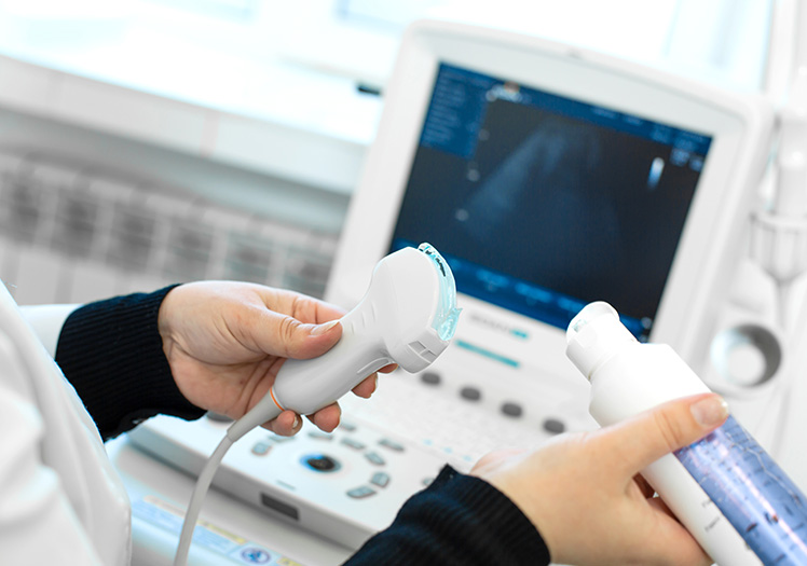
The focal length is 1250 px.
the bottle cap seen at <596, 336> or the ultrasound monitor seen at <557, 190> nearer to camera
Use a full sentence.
Comparing how far the bottle cap seen at <596, 336> and the ultrasound monitor seen at <557, 190> are from the camera, the nearer is the bottle cap.

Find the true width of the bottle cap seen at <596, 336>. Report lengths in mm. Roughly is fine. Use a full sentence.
The span of the bottle cap seen at <596, 336> from edge to edge is 32mm.

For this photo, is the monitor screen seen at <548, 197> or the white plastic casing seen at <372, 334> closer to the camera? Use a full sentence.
Looking at the monitor screen seen at <548, 197> and the white plastic casing seen at <372, 334>, the camera sits closer to the white plastic casing.

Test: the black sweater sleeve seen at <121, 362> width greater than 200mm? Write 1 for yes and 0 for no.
0

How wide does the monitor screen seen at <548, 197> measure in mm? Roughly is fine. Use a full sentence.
The real width of the monitor screen seen at <548, 197> is roughly 230mm.

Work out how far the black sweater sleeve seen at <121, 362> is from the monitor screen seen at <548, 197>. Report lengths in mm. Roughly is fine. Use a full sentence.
The distance separating the black sweater sleeve seen at <121, 362> and the monitor screen seen at <548, 197> is roughly 378mm.

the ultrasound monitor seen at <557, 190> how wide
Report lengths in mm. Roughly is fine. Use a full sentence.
The estimated width of the ultrasound monitor seen at <557, 190> is 316mm.

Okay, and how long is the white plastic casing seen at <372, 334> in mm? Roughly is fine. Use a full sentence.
End to end, the white plastic casing seen at <372, 334> spans about 124mm.

